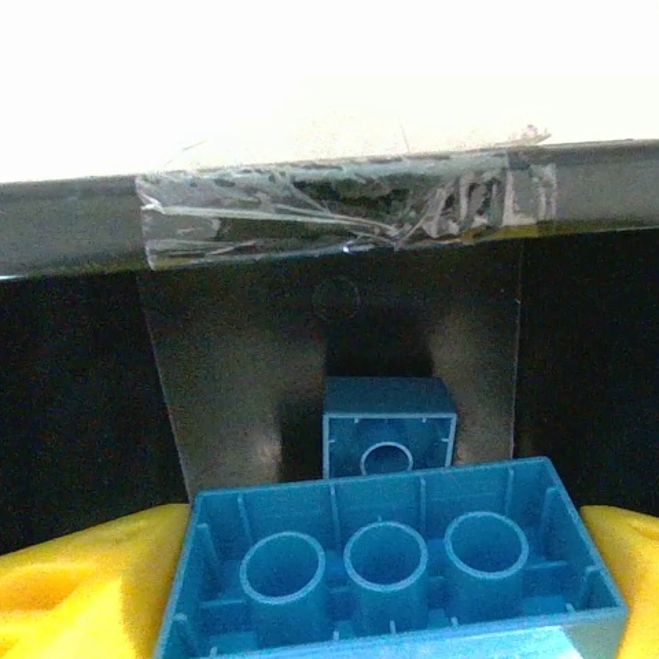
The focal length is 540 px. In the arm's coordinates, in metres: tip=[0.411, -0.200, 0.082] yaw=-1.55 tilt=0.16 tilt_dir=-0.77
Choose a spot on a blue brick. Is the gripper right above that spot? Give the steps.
Blue brick: pixel (390, 551)
Going straight down, the gripper lands at: (389, 535)
Error right in the image ≈ 0.000 m
Error up in the image ≈ 0.000 m
Image right, in the arm's axes = (cos(yaw), sin(yaw)) = (cos(-1.55), sin(-1.55)) = (0.021, -1.000)
Image up, in the arm's axes = (-sin(yaw), cos(yaw)) = (1.000, 0.021)
Move = error right * image right + error up * image up = 0.000 * (0.021, -1.000) + 0.000 * (1.000, 0.021) = (0.000, 0.000) m
Goal = tip + move = (0.411, -0.200) + (0.000, 0.000) = (0.411, -0.200) m
Distance to move = sqrt(0.000^2 + 0.000^2) = 0.000 m
Lined up (within 0.02 m)? 0.000 < 0.02, so yes
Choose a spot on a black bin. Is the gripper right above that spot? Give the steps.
Black bin: pixel (643, 187)
Going straight down, the gripper lands at: (389, 535)
Error right in the image ≈ 0.026 m
Error up in the image ≈ 0.058 m
Image right, in the arm's axes = (cos(yaw), sin(yaw)) = (cos(-1.55), sin(-1.55)) = (0.021, -1.000)
Image up, in the arm's axes = (-sin(yaw), cos(yaw)) = (1.000, 0.021)
Move = error right * image right + error up * image up = 0.026 * (0.021, -1.000) + 0.058 * (1.000, 0.021) = (0.059, -0.025) m
Goal = tip + move = (0.411, -0.200) + (0.059, -0.025) = (0.470, -0.225) m
Distance to move = sqrt(0.059^2 + (-0.025)^2) = 0.064 m
Lined up (within 0.02 m)? 0.064 >= 0.02, so no
